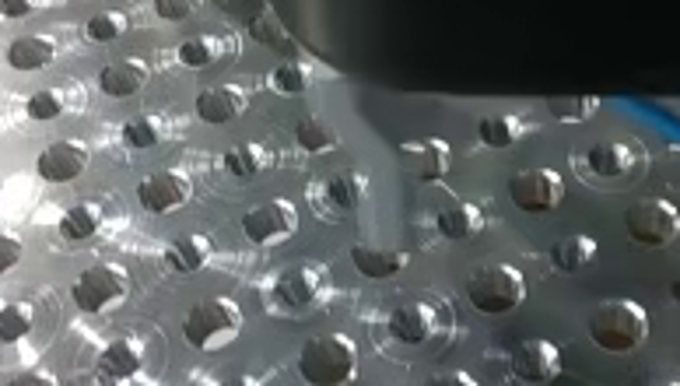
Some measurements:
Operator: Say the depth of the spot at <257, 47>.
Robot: Approx. 8.0 inches
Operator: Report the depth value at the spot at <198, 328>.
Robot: Approx. 6.8 inches
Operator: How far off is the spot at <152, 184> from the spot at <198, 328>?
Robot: Approx. 1.2 inches
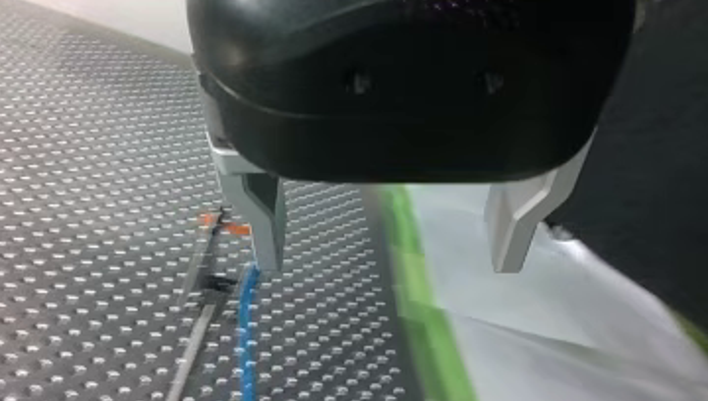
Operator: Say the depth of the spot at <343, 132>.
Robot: Approx. 3.5 inches
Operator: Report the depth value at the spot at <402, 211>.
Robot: Approx. 28.2 inches
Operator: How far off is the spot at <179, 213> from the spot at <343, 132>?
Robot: Approx. 19.0 inches
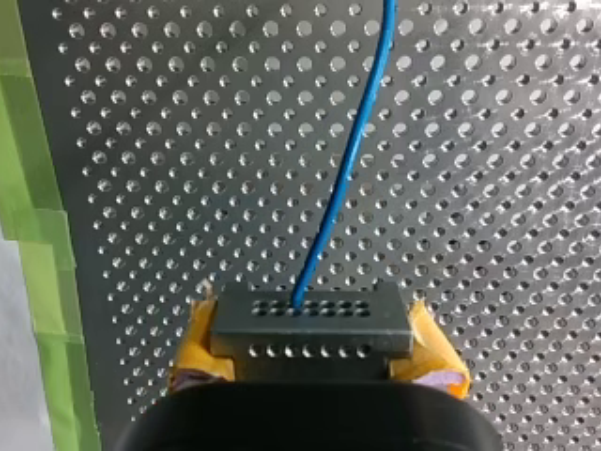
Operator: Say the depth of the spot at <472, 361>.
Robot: Approx. 16.9 inches
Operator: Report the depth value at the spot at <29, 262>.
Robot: Approx. 16.7 inches
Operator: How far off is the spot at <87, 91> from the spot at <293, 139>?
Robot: Approx. 5.3 inches
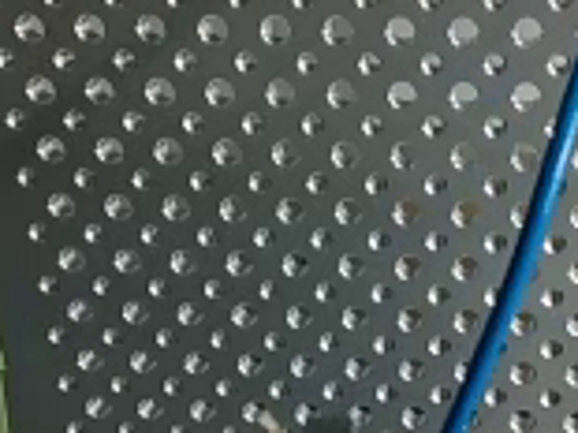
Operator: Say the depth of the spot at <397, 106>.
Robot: Approx. 14.5 inches
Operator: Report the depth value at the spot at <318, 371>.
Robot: Approx. 16.1 inches
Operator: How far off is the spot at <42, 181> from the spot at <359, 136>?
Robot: Approx. 4.4 inches
